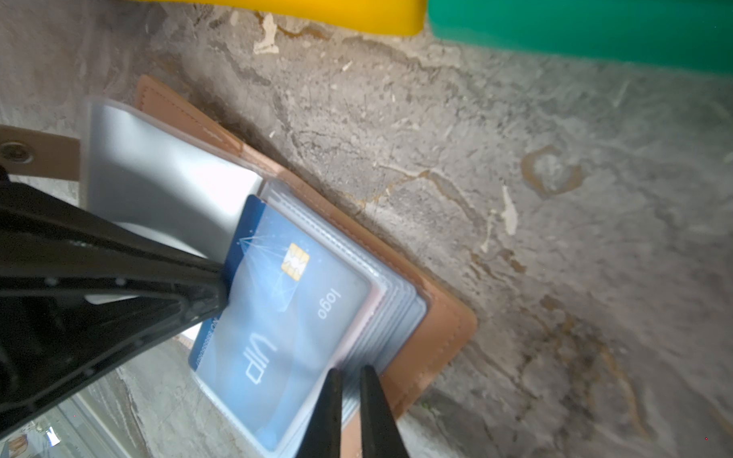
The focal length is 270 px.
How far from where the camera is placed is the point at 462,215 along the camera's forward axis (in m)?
0.084

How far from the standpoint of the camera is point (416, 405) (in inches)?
3.86

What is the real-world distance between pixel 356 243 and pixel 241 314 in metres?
0.052

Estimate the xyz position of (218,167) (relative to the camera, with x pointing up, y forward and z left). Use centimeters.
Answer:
(2.1, 9.6, 5.4)

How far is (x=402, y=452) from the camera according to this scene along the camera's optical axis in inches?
2.39

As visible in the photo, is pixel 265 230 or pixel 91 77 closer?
pixel 265 230

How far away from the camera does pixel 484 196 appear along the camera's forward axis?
0.081 m

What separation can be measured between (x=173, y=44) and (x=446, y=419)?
0.186m

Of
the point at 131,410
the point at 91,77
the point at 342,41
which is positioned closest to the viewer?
the point at 342,41

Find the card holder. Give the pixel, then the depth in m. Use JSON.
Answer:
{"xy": [441, 337], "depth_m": 0.090}

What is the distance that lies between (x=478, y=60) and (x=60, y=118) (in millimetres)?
255

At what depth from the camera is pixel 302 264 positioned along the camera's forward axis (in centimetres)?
9.2

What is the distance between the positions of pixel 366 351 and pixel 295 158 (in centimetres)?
7.1

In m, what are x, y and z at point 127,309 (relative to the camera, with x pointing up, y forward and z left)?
(-0.025, 0.087, 0.081)

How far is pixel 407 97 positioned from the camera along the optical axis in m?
0.086

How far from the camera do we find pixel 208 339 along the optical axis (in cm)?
10.8

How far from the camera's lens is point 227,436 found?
0.473 ft

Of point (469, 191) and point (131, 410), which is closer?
point (469, 191)
